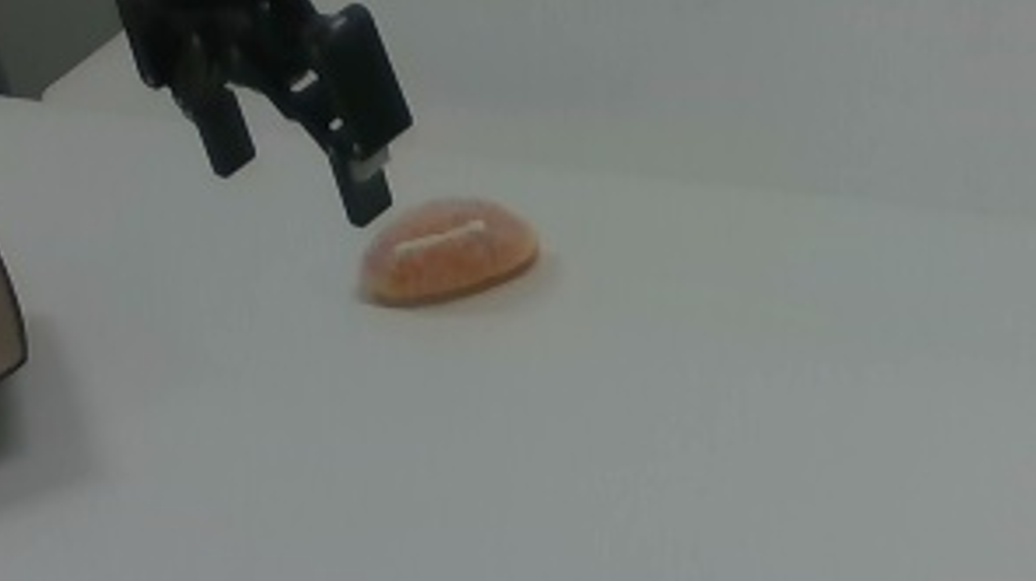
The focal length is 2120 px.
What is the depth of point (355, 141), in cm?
87.3
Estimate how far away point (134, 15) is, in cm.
93.4
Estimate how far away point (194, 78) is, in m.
0.922
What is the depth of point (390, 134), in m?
0.878
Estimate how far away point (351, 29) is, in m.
0.855
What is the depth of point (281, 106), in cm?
88.6
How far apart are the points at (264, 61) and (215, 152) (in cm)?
9.6
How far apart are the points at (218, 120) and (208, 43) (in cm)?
6.9
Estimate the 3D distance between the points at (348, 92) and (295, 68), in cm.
3.8
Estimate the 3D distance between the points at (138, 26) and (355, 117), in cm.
13.5
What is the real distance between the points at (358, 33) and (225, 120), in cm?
13.2
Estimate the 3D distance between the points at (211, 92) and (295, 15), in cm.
9.9
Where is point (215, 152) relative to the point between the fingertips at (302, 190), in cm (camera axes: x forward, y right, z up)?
1.3, -4.1, 1.8
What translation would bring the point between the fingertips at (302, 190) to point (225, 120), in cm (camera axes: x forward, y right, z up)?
1.3, -3.6, 3.2
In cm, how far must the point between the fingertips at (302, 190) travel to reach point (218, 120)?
5.2
